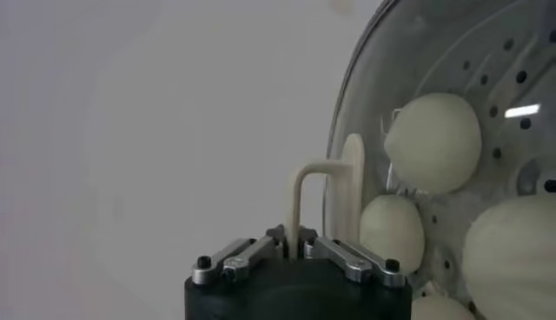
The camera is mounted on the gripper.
Depth estimate for the spot at [274, 24], please. [centimetres] Return JSON.
Answer:
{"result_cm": 51.4}
Tell me by how much the spot at [35, 127] is farther from the camera than the spot at [507, 186]. [centimetres] Return JSON.
Answer:
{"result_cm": 31.4}
Find the depth of the spot at [543, 281]. [centimetres] Return JSON.
Answer:
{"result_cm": 11.4}
